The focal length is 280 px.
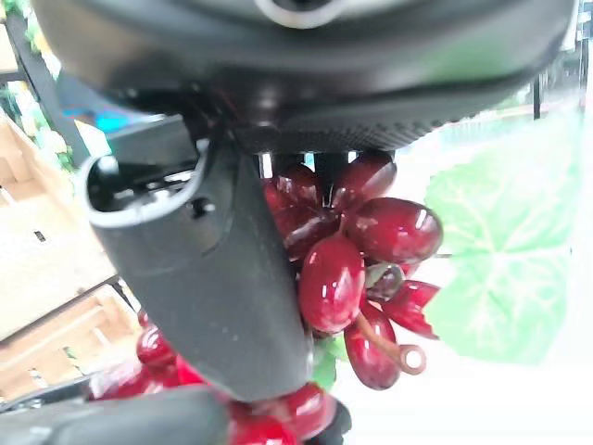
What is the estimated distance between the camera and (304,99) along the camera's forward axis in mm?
50

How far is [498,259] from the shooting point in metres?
0.079

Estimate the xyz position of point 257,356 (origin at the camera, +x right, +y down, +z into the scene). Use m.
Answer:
(-0.010, 0.034, 0.075)

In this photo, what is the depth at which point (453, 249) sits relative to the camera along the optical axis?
8.3cm

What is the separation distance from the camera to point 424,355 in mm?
89

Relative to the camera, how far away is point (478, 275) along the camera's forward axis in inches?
3.20

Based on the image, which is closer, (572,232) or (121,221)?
(121,221)

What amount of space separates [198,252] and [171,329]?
0.021 meters

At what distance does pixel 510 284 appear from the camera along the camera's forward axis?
0.079m

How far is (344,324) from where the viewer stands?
0.256ft

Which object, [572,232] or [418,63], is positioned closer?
[418,63]

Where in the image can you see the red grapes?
[357,247]

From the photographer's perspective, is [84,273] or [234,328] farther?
[84,273]

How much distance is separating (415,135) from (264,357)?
2.77 inches

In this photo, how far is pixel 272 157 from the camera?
10.9cm

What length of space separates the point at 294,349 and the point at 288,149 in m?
0.057

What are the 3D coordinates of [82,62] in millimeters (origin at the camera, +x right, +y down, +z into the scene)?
(-34, -27, 45)
